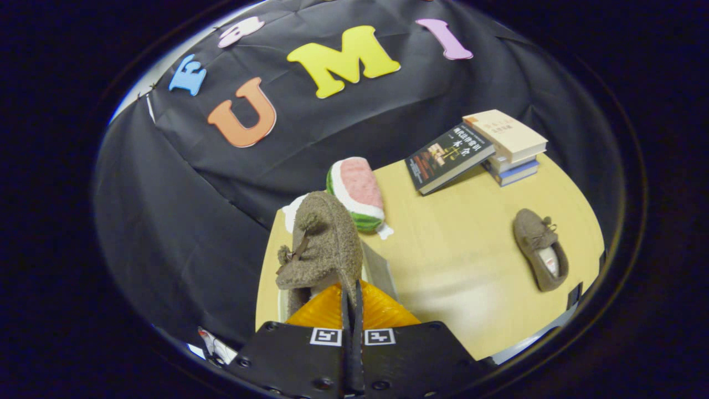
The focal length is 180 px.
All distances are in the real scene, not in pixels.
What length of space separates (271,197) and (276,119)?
18.66 inches

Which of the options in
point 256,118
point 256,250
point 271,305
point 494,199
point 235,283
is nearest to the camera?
point 494,199

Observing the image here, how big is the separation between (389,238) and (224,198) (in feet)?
2.990

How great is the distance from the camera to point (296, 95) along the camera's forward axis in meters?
0.545

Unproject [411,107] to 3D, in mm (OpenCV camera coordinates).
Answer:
(213, -448, 609)

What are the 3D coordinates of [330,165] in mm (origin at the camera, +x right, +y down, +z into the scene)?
(-135, -193, 786)

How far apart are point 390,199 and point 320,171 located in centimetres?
39.8

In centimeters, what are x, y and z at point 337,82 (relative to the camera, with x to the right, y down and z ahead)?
(-8.2, -52.6, 52.1)

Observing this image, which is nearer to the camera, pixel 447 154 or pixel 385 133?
pixel 447 154

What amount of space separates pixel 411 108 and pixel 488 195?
49.3cm

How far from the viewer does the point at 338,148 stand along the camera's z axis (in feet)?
2.396

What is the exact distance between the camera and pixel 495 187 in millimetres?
403

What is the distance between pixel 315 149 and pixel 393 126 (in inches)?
13.68

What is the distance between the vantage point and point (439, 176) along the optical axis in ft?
1.509

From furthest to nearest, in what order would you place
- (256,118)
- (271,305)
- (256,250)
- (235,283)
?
1. (256,250)
2. (235,283)
3. (256,118)
4. (271,305)

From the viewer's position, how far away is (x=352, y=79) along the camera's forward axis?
516 millimetres

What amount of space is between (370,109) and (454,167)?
426 millimetres

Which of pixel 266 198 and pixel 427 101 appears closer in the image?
pixel 427 101

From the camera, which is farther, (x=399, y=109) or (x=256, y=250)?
(x=256, y=250)

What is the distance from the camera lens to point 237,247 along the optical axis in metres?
0.802

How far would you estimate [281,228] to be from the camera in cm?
73.2

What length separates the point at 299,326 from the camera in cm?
6.3

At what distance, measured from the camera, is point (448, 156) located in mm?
465
